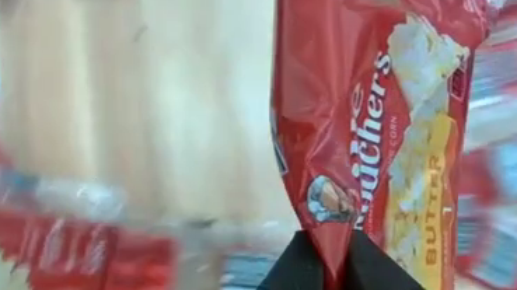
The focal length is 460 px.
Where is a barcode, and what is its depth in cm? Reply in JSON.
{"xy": [499, 268], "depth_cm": 27.6}
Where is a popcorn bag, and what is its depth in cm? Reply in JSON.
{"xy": [343, 132], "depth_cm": 9.7}
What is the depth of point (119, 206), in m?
0.236
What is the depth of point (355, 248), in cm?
9.1
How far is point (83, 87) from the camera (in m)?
0.244
